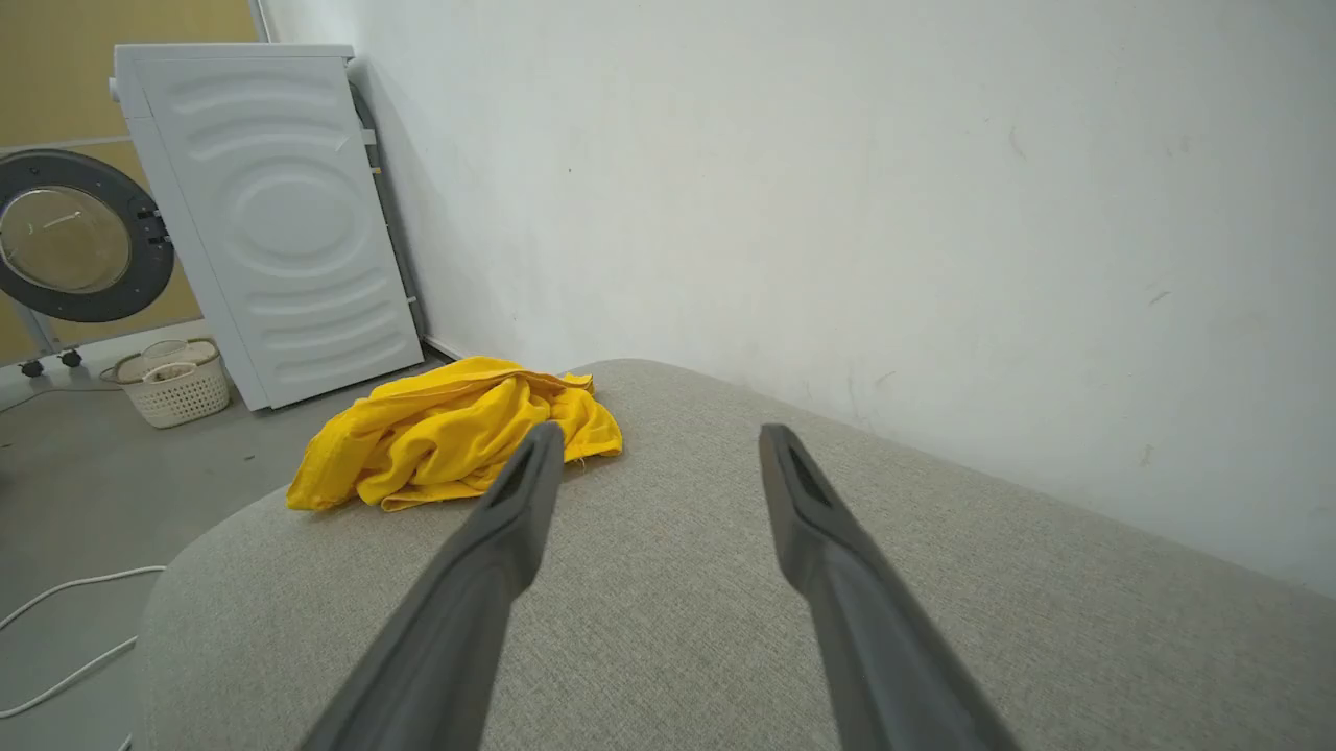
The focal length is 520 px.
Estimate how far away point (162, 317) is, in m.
1.875
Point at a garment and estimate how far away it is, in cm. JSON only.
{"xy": [448, 433], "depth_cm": 34.6}
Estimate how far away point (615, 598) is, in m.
0.275
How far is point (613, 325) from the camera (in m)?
0.906
